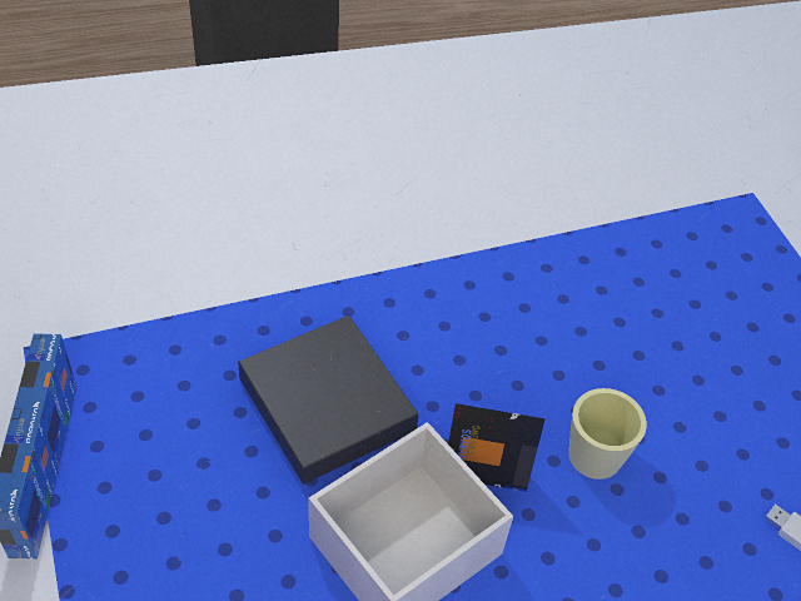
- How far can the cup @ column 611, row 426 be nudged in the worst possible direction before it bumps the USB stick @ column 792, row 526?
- 3.8 inches
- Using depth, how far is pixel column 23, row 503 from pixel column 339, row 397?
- 8.3 inches
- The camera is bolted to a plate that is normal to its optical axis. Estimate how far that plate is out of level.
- 39 deg
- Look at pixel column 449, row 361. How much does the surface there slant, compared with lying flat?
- 0 deg
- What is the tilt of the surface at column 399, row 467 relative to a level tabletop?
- 90 deg
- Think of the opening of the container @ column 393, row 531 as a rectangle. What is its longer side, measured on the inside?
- 3.4 inches
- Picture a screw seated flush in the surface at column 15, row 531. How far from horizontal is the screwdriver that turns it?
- 0 deg
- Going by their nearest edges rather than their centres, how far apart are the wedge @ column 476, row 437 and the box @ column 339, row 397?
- 1.2 inches
